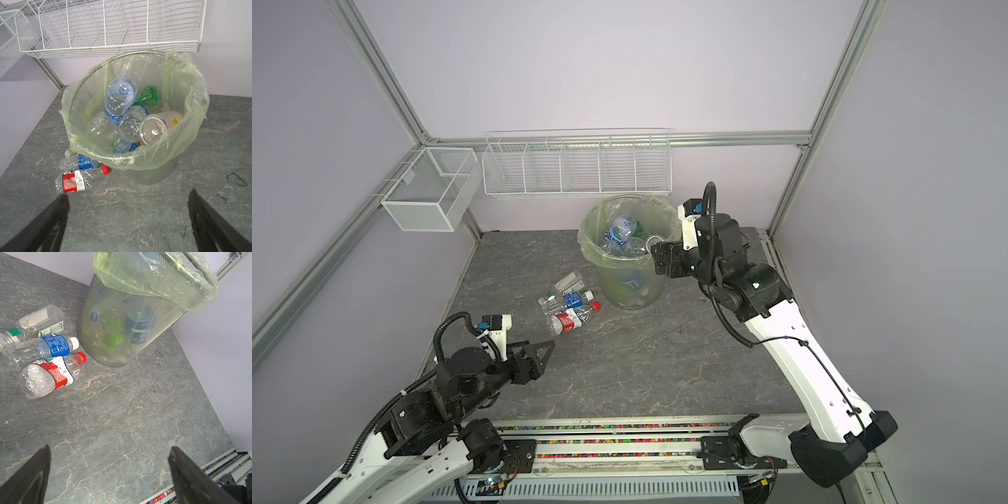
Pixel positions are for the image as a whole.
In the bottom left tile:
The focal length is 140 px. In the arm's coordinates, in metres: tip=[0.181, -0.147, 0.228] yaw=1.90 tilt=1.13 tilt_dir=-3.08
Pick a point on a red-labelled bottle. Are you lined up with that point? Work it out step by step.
Red-labelled bottle: at (46, 378)
Spot straight below the gripper: (45, 471)
Gap right in the picture ≈ -0.040 m
Gap up in the picture ≈ 0.127 m
Picture right, in the arm's axes = (cos(yaw), sin(yaw)) = (cos(1.90), sin(1.90)) = (-0.323, 0.946)
Picture up, in the arm's axes = (-sin(yaw), cos(yaw)) = (-0.946, -0.323)
Move = gap right × picture right + gap up × picture up = -0.040 × (-0.323, 0.946) + 0.127 × (-0.946, -0.323) = (-0.107, -0.079) m
Target = tip + move = (0.181, -0.147) + (-0.107, -0.079) = (0.074, -0.226) m
Distance to move = √((-0.107)² + (-0.079)²) = 0.133 m
Lined up (within 0.02 m)? 0.133 ≥ 0.02, so no
